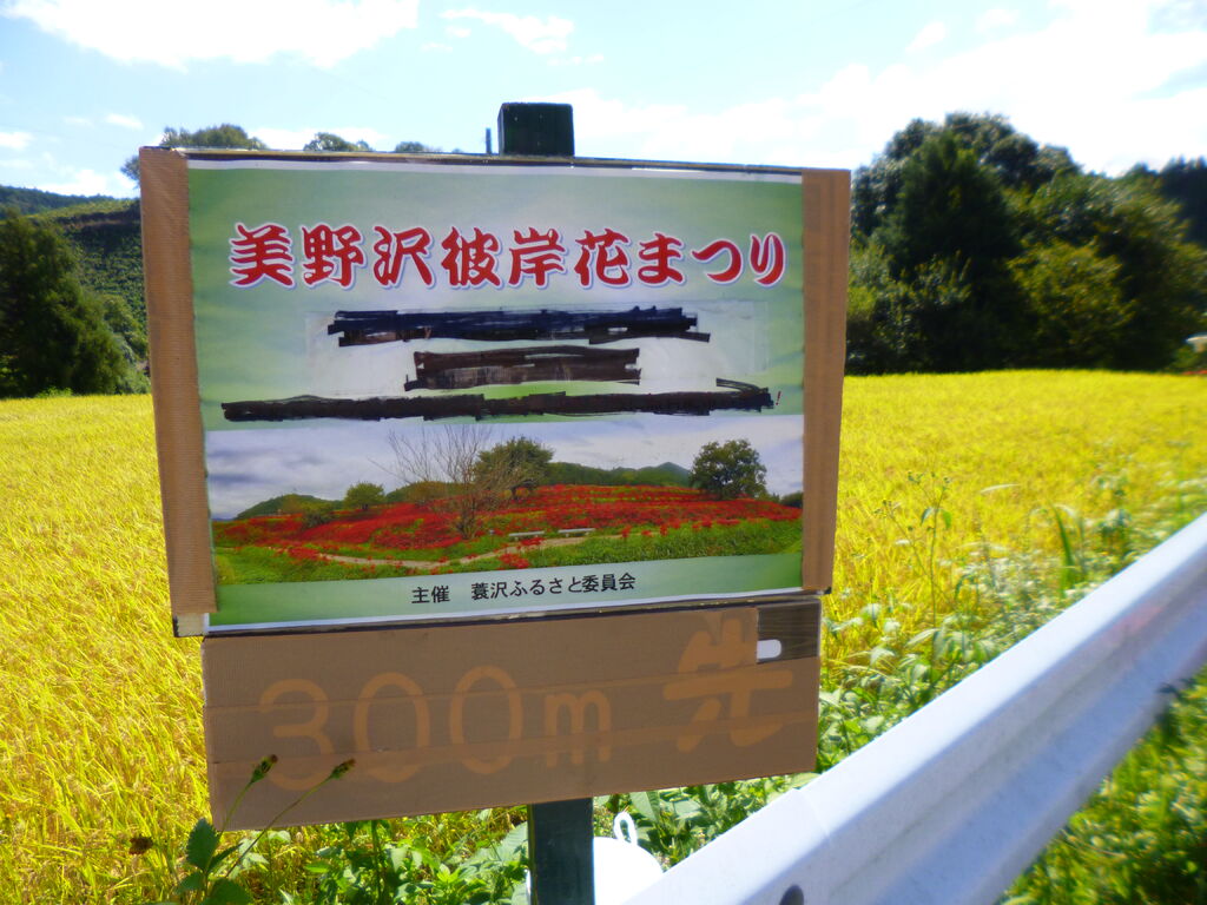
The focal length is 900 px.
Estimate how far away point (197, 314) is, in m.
0.59
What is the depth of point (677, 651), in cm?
67.2
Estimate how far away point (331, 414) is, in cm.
59.8
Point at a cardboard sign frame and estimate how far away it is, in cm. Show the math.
Location: (184, 361)
Edge pixels: (155, 375), (841, 342)
Size in pixels = √((841 − 155)² + (375 − 342)²) = 687 px
Actual size ≈ 46.0 cm
Depth = focal length × actual size ÷ size in pixels = 900 × 46.0 ÷ 687 = 60.3 cm
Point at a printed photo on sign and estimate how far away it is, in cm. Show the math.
Location: (494, 385)
Edge pixels: (199, 385), (798, 390)
Size in pixels = √((798 − 199)² + (390 − 385)²) = 599 px
Actual size ≈ 40.9 cm
Depth = focal length × actual size ÷ size in pixels = 900 × 40.9 ÷ 599 = 61.5 cm
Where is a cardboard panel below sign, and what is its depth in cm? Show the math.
Location: (506, 709)
Edge pixels: (206, 734), (815, 686)
Size in pixels = √((815 − 206)² + (734 − 686)²) = 611 px
Actual size ≈ 44.2 cm
Depth = focal length × actual size ÷ size in pixels = 900 × 44.2 ÷ 611 = 65.1 cm
